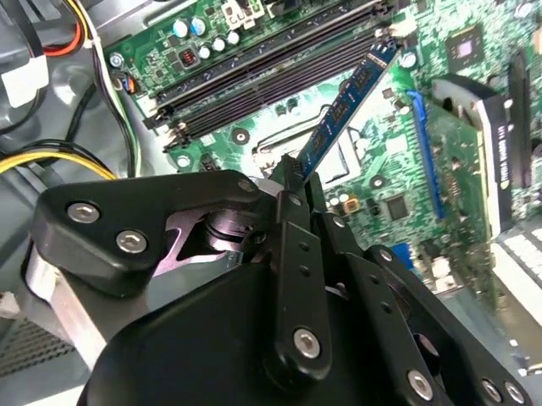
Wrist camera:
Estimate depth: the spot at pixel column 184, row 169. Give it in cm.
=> ~23.4 cm
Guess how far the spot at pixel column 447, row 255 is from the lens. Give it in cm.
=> ~26.9 cm
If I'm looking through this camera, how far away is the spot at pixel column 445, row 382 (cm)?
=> ~8.7 cm
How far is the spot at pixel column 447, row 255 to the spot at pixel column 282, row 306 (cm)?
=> ~24.5 cm
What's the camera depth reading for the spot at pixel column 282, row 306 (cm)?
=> ~7.0 cm
